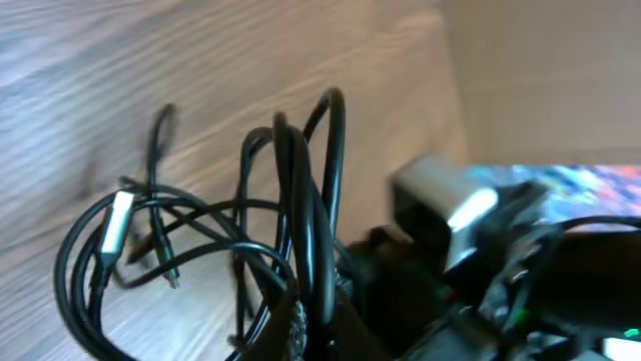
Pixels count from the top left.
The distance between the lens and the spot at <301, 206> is 8 centimetres.
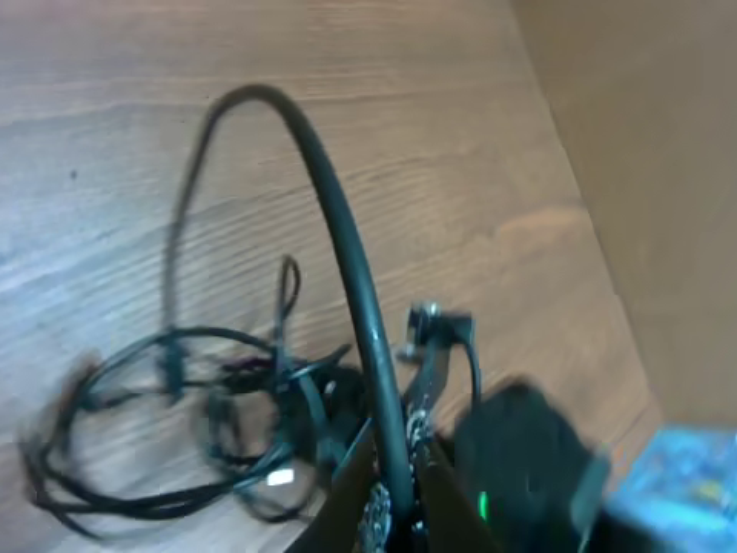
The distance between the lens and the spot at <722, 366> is 74 centimetres.
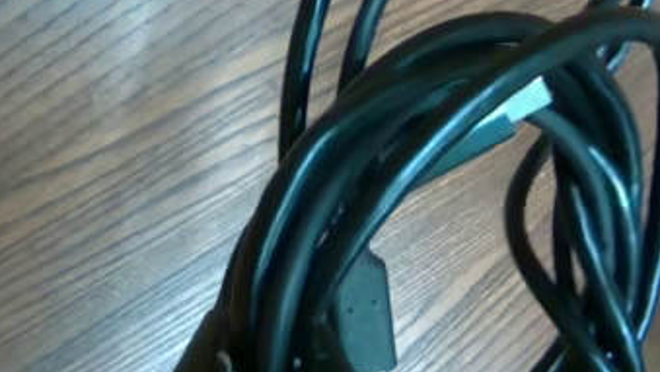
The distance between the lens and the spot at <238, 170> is 29 centimetres.
